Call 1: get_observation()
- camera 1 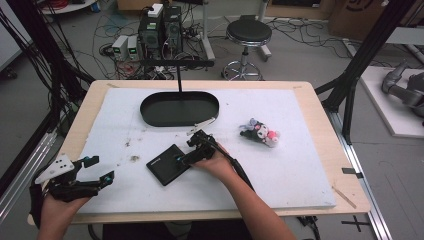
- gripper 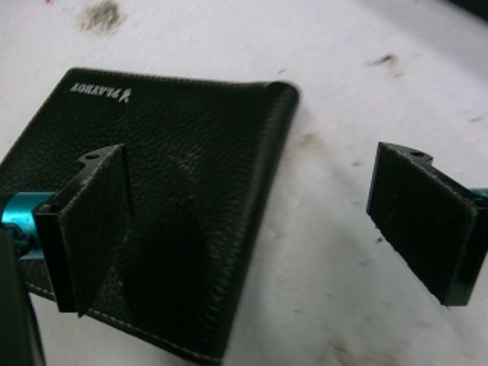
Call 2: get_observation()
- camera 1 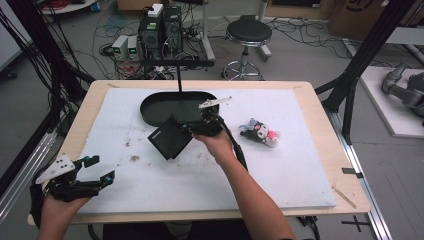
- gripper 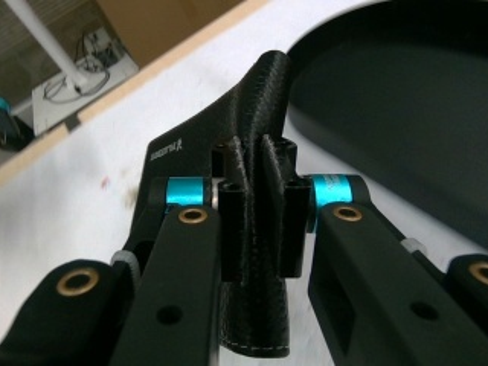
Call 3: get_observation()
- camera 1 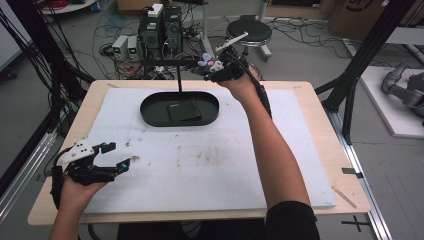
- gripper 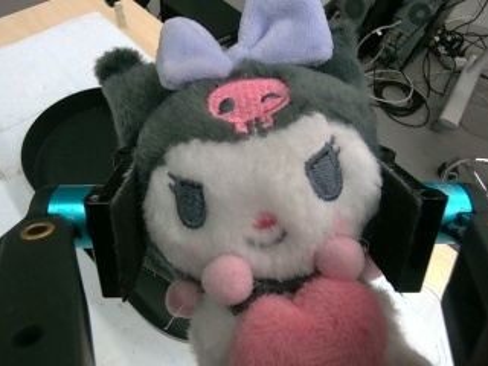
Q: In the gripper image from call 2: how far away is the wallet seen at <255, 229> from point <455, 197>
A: 11.2 cm.
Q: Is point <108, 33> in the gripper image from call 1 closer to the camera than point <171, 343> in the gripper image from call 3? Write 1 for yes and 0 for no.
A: 1
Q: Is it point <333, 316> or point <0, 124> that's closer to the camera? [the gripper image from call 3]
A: Point <333, 316>.
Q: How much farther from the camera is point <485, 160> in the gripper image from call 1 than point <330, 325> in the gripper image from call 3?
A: 4.6 cm.
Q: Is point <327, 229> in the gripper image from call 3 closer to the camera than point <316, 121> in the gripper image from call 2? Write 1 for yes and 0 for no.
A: 1
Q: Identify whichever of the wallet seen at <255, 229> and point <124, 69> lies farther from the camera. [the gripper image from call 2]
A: Point <124, 69>.
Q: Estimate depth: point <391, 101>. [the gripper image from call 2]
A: 24.9 cm.
